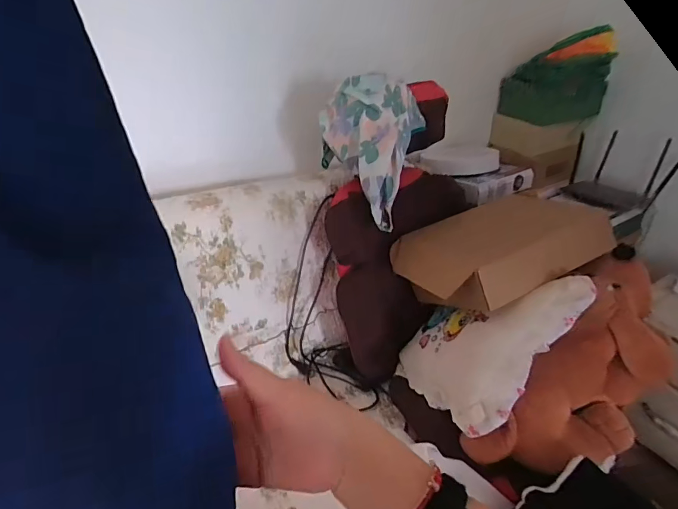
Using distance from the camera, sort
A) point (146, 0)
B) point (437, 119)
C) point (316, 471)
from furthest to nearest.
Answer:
point (437, 119) → point (146, 0) → point (316, 471)

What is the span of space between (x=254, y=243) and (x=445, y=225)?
489mm

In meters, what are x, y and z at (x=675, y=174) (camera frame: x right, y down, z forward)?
(1.045, -0.247, 1.297)

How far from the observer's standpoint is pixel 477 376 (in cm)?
79.6

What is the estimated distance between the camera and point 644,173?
1434 millimetres

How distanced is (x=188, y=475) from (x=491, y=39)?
68.43 inches

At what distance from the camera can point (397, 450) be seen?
296 millimetres

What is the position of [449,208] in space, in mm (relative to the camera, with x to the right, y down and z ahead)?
(287, -120, 1082)

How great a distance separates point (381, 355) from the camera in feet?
3.291

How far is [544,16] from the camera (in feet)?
4.441

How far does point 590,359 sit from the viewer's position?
816 millimetres

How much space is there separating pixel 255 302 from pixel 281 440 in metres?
0.667

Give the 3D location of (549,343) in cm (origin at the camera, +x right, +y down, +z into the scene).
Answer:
(40.7, 17.1, 80.9)

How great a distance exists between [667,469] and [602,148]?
1102 mm

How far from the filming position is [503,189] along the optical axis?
4.050 ft

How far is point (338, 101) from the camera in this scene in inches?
33.64

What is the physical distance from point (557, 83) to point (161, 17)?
1.199 meters

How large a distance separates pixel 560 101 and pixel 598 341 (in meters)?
0.911

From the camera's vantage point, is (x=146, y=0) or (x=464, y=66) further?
(x=464, y=66)

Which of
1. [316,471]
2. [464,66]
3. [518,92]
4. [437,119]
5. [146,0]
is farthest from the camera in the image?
[464,66]

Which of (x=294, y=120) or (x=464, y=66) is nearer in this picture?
(x=294, y=120)

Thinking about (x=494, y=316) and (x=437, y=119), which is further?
(x=437, y=119)

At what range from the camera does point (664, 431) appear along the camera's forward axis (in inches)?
53.64
